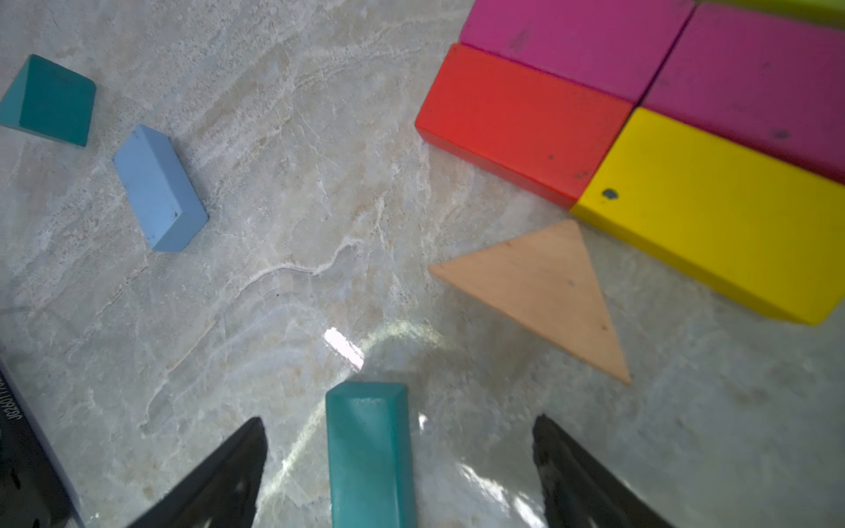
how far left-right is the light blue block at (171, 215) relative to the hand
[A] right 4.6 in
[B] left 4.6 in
[B]
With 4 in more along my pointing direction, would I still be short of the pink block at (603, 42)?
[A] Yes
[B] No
[B]
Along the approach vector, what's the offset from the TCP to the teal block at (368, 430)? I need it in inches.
0.4 in
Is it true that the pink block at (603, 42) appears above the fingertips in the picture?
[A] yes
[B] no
[A]
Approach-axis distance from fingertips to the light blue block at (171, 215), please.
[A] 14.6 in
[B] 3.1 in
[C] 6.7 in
[B]
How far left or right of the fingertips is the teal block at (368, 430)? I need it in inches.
left 0.5 in
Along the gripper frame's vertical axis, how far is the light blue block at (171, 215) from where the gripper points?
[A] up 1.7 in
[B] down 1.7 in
[A]
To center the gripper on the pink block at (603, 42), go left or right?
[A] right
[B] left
[A]
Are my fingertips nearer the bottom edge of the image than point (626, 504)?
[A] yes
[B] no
[B]
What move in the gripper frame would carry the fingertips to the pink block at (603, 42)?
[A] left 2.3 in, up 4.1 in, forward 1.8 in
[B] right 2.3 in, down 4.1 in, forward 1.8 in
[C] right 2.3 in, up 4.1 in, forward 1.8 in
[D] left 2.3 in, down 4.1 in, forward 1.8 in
[C]
